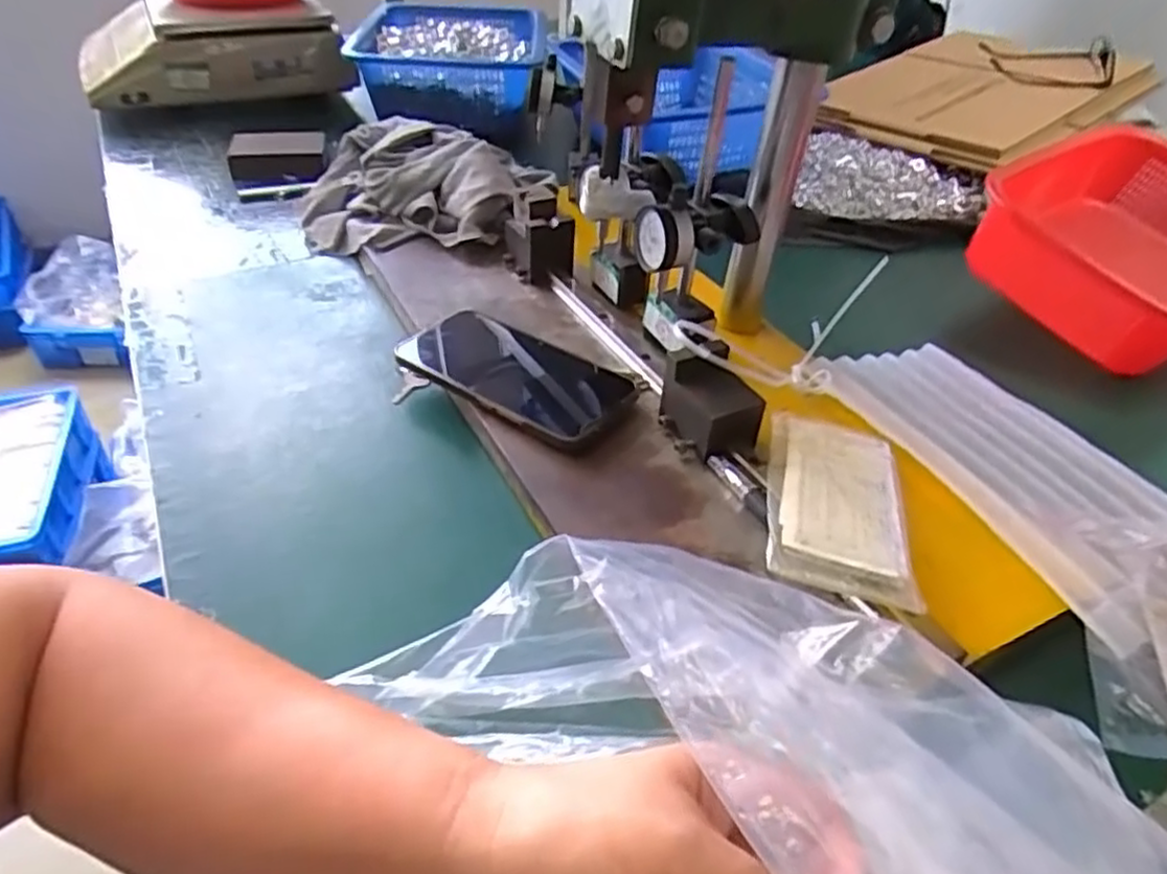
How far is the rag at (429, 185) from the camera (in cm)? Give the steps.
Endpoints: (303, 200), (556, 178)
Actual span ≈ 24.2 cm
Span in pixels = sqrt((556 - 303)^2 + (200 - 178)^2) = 254 px
Focal length ≈ 750 px
Depth = focal length * actual span / span in pixels = 750 * 24.2 / 254 = 71.5 cm
